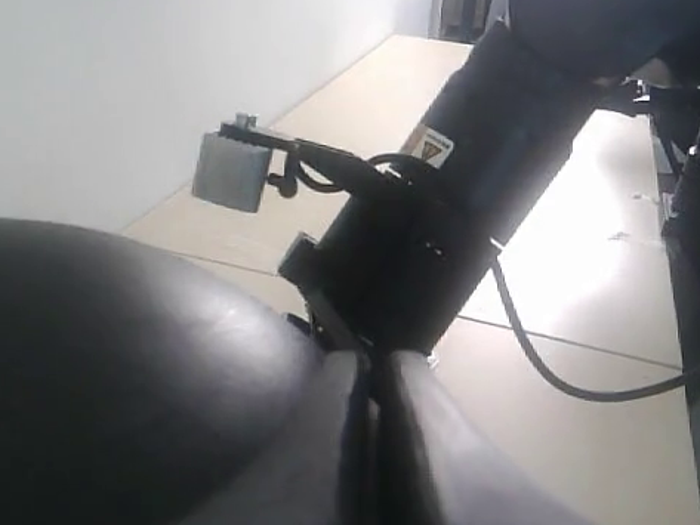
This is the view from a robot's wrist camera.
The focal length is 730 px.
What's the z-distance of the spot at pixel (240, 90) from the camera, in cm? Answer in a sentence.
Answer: The spot at pixel (240, 90) sits 89.3 centimetres from the camera.
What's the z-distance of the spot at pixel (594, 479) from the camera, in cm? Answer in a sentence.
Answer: The spot at pixel (594, 479) sits 52.6 centimetres from the camera.
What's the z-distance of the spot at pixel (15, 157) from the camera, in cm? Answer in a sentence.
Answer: The spot at pixel (15, 157) sits 59.0 centimetres from the camera.
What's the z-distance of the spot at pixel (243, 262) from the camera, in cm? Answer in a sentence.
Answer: The spot at pixel (243, 262) sits 71.3 centimetres from the camera.
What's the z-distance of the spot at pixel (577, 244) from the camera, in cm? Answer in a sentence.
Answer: The spot at pixel (577, 244) sits 81.9 centimetres from the camera.
